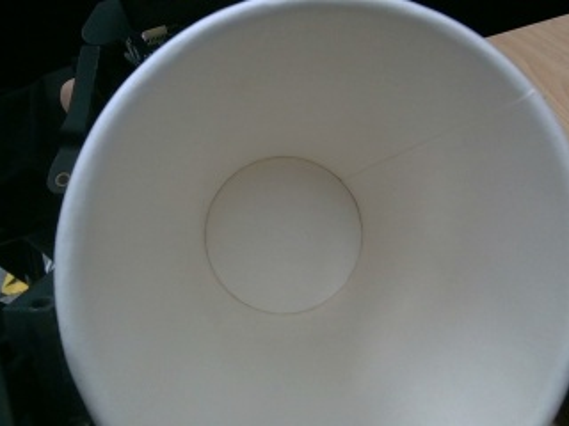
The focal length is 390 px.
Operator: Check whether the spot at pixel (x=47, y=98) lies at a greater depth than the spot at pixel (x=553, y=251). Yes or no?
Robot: Yes
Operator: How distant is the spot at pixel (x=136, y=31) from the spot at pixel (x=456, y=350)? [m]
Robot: Roughly 0.144 m
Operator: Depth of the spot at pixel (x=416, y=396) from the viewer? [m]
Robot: Roughly 0.079 m
